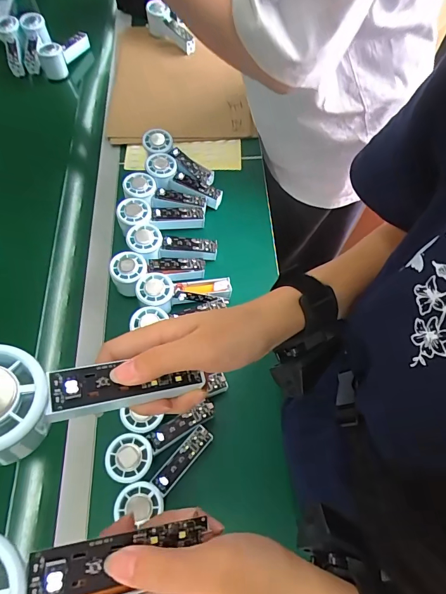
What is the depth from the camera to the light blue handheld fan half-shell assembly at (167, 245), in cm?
62.4
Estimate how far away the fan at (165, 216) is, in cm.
65.6
